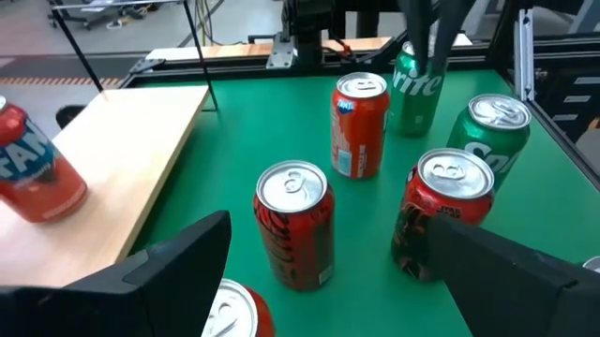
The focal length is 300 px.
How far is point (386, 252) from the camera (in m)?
0.32
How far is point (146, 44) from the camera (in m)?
3.00
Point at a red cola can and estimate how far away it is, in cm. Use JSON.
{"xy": [294, 201], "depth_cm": 22.1}
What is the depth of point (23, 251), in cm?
29.8
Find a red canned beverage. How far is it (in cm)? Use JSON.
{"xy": [361, 97], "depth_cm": 31.6}
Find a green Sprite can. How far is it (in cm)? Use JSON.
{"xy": [490, 130], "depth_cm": 26.8}
